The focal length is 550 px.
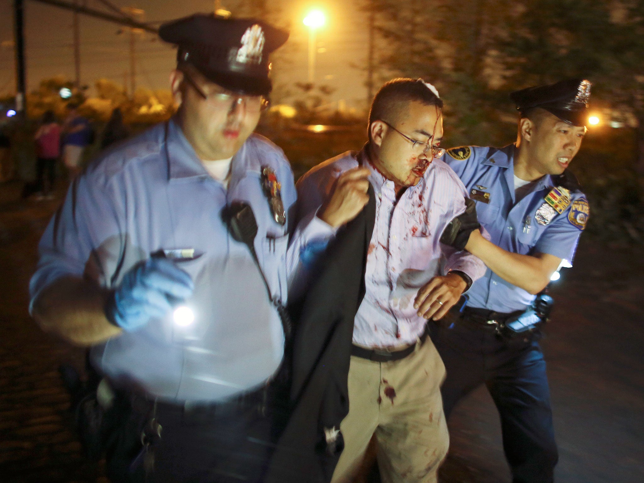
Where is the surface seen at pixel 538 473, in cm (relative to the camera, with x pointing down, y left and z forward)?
(113, -106, 269)

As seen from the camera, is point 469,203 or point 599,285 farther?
point 599,285

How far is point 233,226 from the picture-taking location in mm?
1838

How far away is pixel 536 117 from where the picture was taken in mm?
3164

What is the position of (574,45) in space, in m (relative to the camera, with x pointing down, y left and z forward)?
(-2.98, -3.84, 8.41)

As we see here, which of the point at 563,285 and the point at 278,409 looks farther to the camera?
the point at 563,285

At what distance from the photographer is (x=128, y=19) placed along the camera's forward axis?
61.4 ft

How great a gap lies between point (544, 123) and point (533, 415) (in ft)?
5.20

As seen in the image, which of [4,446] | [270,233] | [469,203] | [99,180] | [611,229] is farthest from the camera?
[611,229]

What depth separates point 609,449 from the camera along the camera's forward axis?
12.3 feet

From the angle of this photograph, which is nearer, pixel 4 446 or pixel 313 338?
pixel 313 338

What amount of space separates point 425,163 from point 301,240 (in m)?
0.68

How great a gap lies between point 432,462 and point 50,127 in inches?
501

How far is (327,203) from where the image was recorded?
213 cm

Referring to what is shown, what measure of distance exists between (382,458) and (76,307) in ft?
5.54

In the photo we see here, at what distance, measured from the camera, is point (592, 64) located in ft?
27.6

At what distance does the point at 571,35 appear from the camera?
852cm

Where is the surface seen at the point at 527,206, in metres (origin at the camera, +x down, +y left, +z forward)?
(-0.20, -1.15, 3.10)

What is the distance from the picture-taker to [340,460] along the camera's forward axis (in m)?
2.46

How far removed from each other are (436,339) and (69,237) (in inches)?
81.3

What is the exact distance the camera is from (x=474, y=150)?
10.8 ft

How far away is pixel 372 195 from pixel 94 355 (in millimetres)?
1170

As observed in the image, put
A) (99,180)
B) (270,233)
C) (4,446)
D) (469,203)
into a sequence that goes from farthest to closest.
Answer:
(4,446), (469,203), (270,233), (99,180)
